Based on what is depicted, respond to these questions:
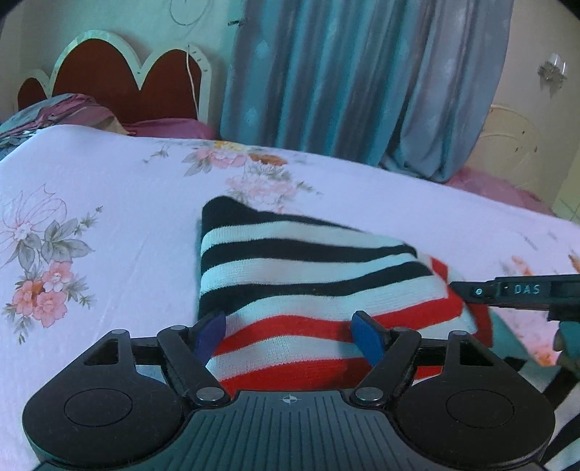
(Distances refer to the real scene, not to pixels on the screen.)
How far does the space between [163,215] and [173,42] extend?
1.31m

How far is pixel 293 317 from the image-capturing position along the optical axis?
146 mm

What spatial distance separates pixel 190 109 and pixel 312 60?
0.66m

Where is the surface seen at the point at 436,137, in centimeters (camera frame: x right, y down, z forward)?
(80.6, -62.4, 125.0)

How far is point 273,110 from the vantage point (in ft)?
3.99

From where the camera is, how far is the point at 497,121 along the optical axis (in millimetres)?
1279

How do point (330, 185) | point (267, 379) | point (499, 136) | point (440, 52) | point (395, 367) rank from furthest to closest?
point (499, 136), point (440, 52), point (330, 185), point (267, 379), point (395, 367)

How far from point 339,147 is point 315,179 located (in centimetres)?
112.5

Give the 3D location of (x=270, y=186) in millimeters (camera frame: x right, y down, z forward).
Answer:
(-23, -74, 305)

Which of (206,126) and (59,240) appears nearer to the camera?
(59,240)

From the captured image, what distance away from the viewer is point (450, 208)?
1.259 feet

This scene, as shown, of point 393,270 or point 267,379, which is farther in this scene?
point 393,270

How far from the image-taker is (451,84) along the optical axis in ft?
3.51

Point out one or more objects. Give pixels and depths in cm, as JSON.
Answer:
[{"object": "small knit garment", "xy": [312, 275], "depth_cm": 17.7}, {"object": "flowered bed sheet", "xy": [109, 203], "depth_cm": 22.1}, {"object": "scalloped red headboard", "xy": [116, 76], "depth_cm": 97.1}]

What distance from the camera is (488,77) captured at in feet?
3.31

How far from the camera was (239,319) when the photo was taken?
14.2 cm

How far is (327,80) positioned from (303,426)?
139.3 cm

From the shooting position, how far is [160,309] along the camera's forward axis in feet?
0.53
